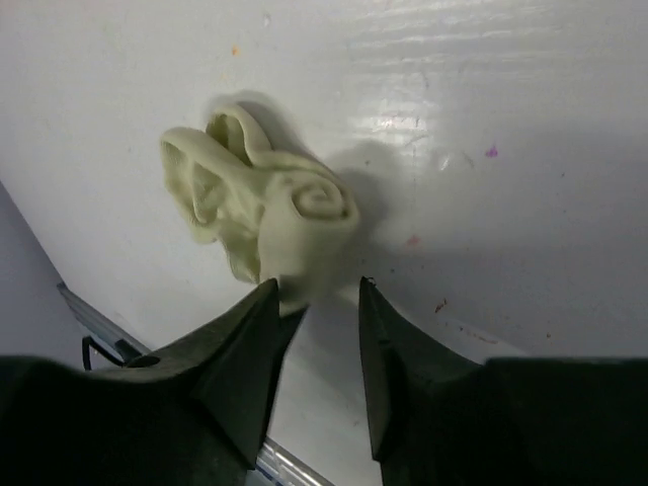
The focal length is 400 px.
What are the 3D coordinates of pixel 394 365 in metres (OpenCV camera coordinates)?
(0.012, 0.023, 0.074)

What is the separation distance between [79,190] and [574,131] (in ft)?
1.183

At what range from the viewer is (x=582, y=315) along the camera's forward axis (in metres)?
0.111

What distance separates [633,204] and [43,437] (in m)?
0.112

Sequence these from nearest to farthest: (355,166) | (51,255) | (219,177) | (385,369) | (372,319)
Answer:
(385,369) < (372,319) < (355,166) < (219,177) < (51,255)

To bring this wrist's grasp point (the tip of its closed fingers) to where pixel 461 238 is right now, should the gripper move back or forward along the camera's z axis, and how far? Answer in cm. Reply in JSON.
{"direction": "back", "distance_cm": 2.6}

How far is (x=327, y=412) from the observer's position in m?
0.249

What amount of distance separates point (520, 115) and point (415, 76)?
29mm

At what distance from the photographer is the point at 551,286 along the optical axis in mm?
112

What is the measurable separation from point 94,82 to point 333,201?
0.176 metres

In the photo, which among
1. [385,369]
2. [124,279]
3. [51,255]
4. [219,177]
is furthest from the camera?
[51,255]

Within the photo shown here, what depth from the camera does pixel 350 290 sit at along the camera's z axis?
0.171 m

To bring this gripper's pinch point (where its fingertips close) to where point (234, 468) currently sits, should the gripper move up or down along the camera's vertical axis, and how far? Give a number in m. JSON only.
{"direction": "down", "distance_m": 0.032}

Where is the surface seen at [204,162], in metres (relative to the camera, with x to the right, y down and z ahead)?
(-0.048, -0.029, 0.149)

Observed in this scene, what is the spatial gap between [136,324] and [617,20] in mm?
486

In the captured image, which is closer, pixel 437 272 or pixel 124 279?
pixel 437 272

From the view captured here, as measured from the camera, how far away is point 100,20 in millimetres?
184

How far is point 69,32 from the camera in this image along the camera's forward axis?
20.7 centimetres

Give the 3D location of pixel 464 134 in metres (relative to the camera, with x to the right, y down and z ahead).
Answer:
(0.035, -0.028, 0.106)

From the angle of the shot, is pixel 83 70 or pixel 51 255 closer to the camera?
pixel 83 70

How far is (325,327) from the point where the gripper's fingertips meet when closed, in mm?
56

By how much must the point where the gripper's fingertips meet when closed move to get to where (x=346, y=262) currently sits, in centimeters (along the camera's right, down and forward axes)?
(1.1, -1.0, 1.4)

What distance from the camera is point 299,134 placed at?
0.143 m

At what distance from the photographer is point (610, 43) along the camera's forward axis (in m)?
0.078

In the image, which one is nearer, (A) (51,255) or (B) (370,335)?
(B) (370,335)

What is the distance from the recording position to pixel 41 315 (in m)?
0.629

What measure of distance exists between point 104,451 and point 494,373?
0.142 feet
